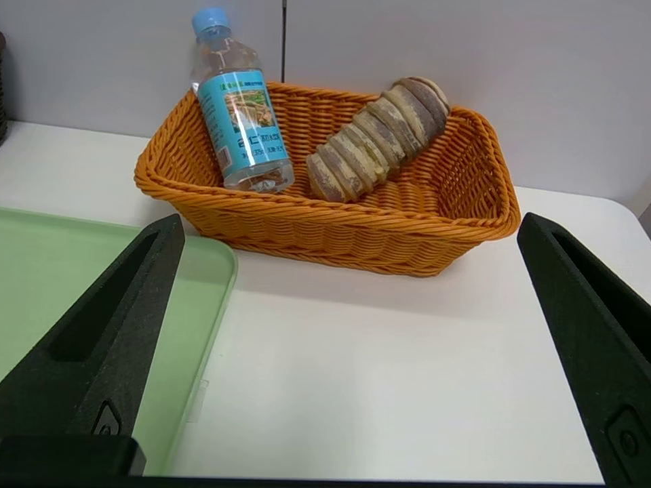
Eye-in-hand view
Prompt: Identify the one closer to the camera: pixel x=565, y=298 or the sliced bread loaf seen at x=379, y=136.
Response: Pixel x=565, y=298

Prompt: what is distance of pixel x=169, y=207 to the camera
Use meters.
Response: 0.435 m

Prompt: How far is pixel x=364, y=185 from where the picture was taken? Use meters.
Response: 0.415 m

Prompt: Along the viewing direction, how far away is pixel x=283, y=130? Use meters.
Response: 0.466 m

